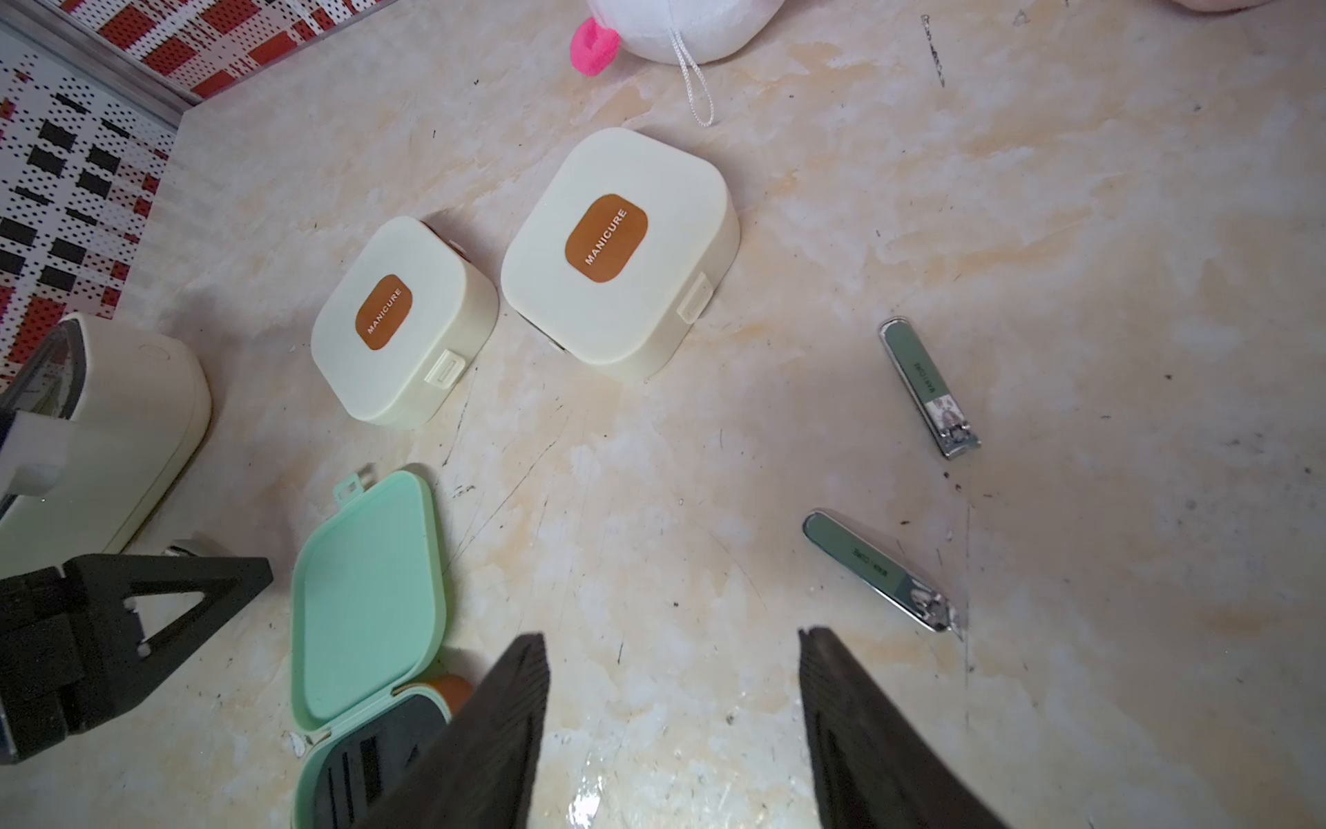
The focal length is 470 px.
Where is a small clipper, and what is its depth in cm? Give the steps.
Location: (909, 355)
Endpoints: (887, 320), (964, 452)
Size in pixels = √((964 − 887)² + (452 − 320)²) = 153 px
Actual size ≈ 5.8 cm
Depth = focal length × actual size / size in pixels = 470 × 5.8 / 153 = 17.8 cm
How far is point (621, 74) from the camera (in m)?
0.308
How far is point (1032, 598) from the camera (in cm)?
16.2
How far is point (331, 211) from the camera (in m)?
0.399
